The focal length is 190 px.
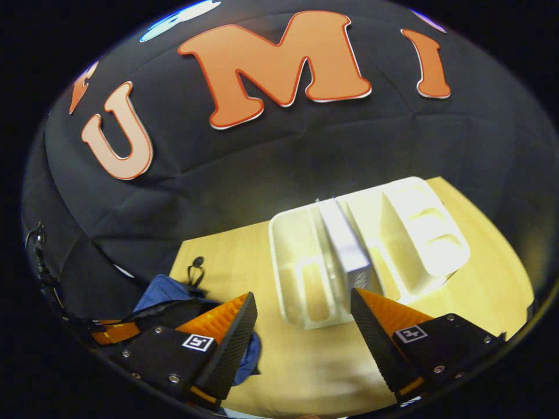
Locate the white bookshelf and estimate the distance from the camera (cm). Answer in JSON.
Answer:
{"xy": [304, 267], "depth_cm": 46.5}

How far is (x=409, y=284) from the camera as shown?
0.31 m

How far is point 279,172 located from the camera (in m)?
0.49

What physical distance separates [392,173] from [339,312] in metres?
0.48

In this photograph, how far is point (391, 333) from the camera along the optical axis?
63 mm

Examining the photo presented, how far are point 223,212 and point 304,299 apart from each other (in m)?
0.40

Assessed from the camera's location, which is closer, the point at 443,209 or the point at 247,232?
the point at 443,209

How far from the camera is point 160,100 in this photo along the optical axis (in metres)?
0.29

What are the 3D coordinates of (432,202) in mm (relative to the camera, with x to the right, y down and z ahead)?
(312, -19, 288)

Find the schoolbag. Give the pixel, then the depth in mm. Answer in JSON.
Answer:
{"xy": [159, 294], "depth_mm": 385}

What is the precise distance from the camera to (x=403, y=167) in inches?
19.10

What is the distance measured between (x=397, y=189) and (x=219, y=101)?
43.8 cm

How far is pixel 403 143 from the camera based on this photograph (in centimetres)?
41.5

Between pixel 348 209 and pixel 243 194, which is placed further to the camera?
pixel 243 194

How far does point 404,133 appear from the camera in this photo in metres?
0.39

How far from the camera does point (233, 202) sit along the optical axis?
57.1 centimetres

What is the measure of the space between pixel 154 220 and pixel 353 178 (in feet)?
2.39

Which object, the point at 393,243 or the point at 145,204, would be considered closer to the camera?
the point at 393,243

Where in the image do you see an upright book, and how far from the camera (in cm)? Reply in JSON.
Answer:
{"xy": [345, 244], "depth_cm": 24.0}

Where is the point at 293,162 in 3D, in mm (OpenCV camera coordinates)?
(34, -139, 466)
